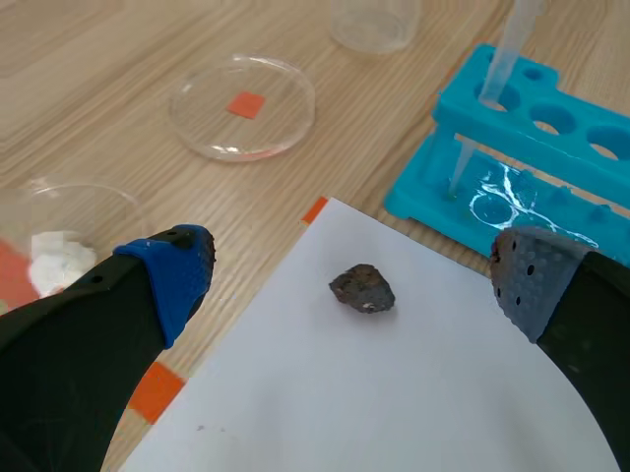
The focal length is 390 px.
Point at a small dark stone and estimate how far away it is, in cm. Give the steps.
Location: (362, 289)
Edge pixels: (348, 269), (376, 312)
Size in the image = sqrt((376 - 348)^2 + (312 - 269)^2) = 51 px
Real size: about 2.3 cm
Depth = focal length * real size / size in the image = 390 * 2.3 / 51 = 17.6 cm
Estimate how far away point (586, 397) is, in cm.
8.6
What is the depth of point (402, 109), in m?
0.252
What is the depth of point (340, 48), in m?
0.283
